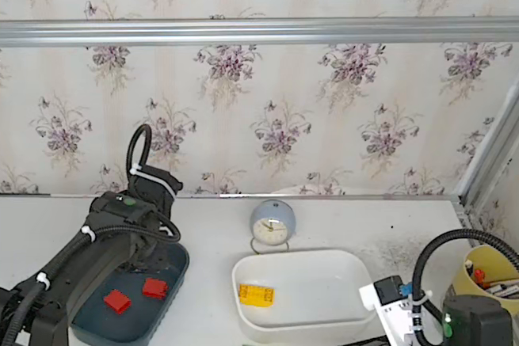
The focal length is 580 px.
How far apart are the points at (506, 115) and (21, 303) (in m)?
1.010
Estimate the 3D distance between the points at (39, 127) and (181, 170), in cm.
30.8
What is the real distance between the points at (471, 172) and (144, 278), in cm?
75.4
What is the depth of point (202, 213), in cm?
125.1
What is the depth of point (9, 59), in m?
1.077
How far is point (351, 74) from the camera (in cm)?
110.1
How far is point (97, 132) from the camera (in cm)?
117.8
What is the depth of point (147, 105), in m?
1.153
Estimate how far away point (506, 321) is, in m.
0.590
